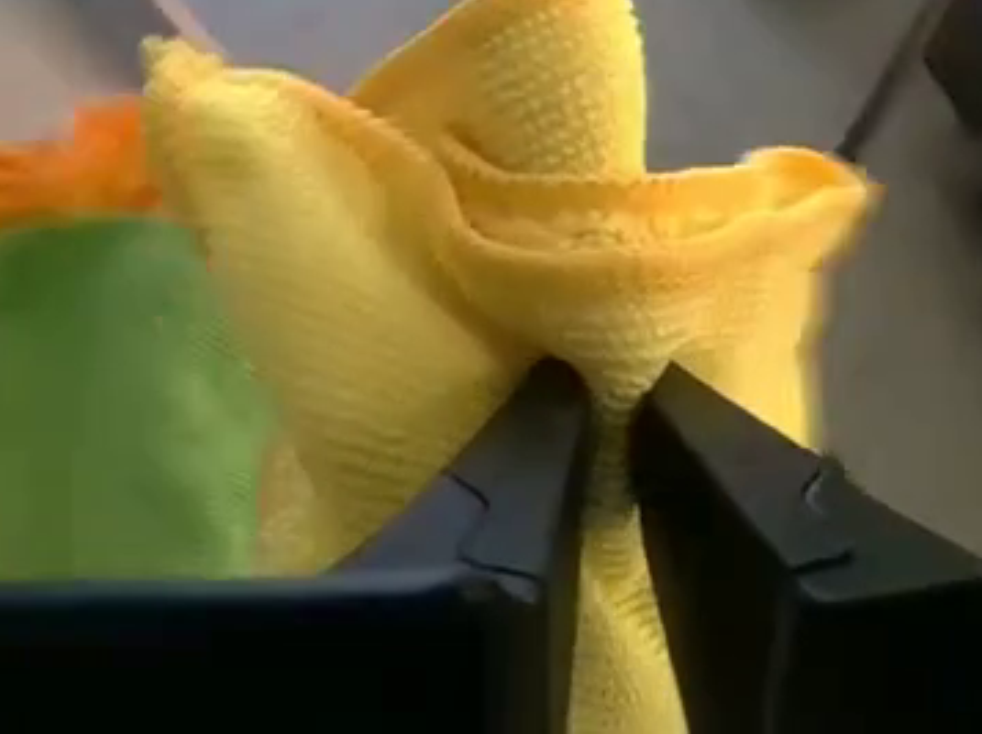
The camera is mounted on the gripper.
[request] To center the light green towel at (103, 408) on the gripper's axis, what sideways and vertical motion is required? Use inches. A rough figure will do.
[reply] Left by 5 inches, down by 2 inches.
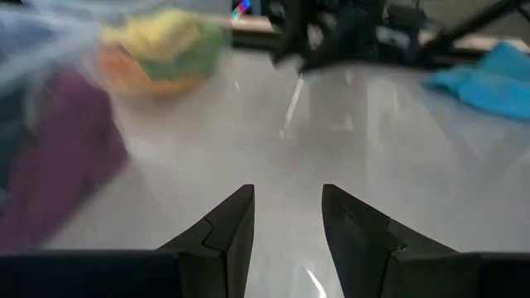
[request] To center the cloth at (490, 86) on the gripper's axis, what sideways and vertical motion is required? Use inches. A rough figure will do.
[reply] Right by 12 inches, up by 1 inch.
